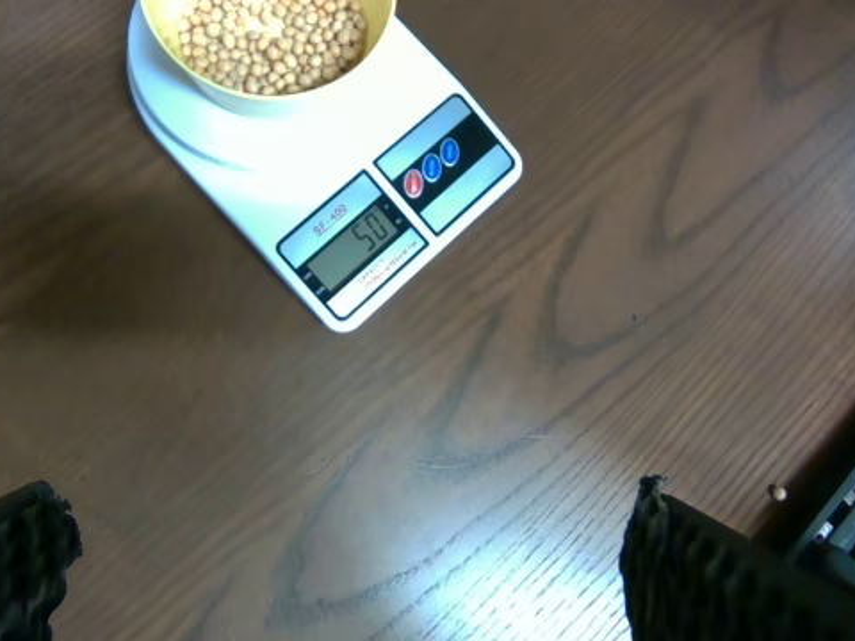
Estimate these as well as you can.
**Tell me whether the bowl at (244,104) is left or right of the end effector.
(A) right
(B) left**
B

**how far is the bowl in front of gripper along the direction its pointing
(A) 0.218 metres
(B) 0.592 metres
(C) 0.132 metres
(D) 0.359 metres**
A

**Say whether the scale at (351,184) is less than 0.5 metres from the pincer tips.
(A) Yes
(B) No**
A

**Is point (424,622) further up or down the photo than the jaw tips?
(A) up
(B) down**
B

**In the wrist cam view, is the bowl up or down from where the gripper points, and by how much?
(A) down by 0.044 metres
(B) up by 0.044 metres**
B

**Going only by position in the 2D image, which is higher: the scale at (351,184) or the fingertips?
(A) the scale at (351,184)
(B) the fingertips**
A

